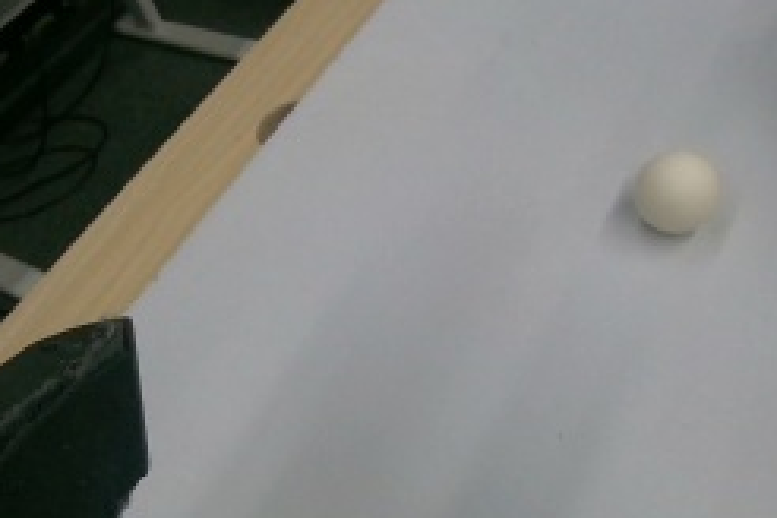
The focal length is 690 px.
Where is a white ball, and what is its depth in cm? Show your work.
Location: (677, 191)
Endpoints: (633, 192), (718, 192)
Size in pixels = 718 - 633 = 85 px
Real size ≈ 3.9 cm
Distance from the camera = focal length × real size / size in pixels = 690 × 3.9 / 85 = 31.7 cm
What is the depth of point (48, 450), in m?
0.07
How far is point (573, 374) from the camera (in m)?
0.32
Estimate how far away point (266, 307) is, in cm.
37.0
